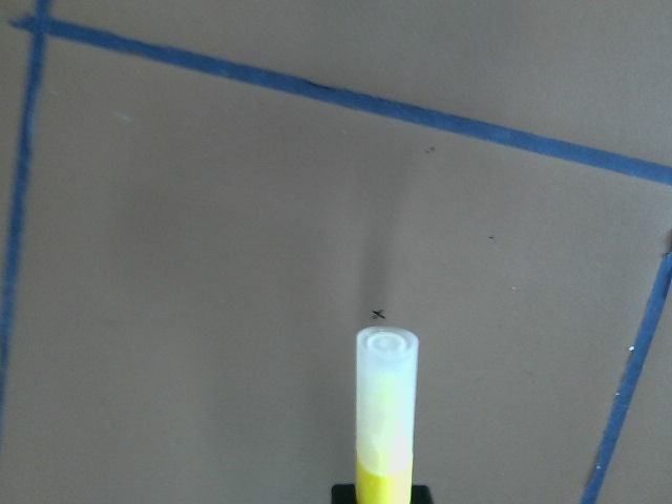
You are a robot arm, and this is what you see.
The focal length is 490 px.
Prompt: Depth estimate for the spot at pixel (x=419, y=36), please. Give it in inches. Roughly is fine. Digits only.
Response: 12

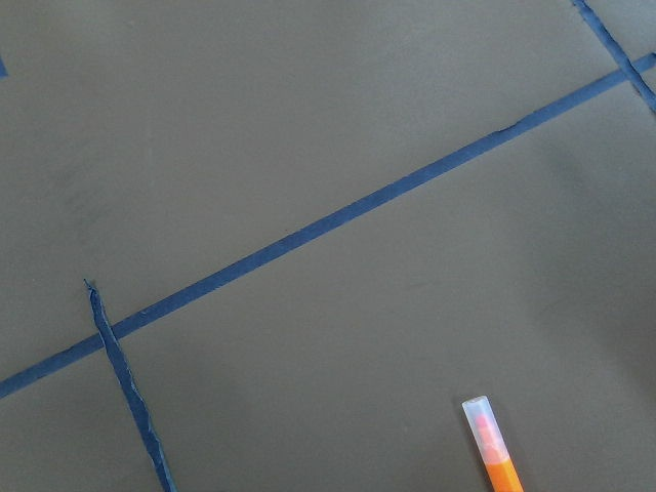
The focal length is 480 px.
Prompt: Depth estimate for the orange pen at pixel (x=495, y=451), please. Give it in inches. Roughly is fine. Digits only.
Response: 11

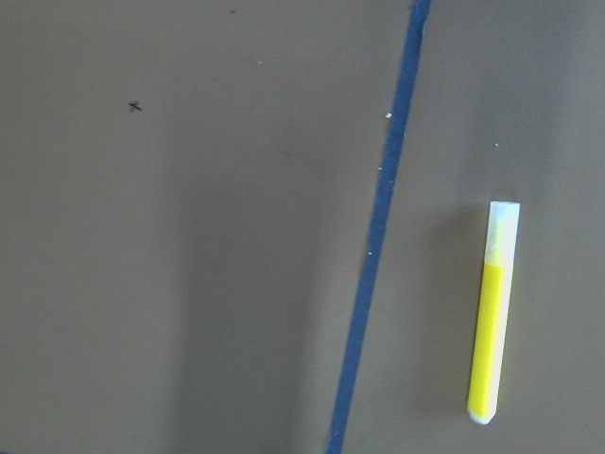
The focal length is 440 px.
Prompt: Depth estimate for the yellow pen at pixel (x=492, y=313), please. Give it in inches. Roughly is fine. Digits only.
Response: 10

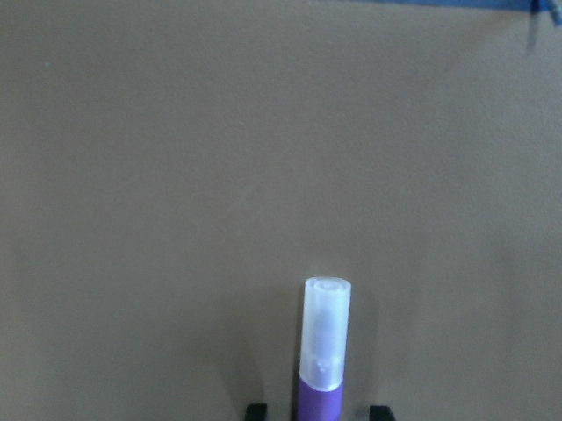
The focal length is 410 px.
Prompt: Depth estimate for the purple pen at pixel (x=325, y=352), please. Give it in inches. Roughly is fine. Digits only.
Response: 5

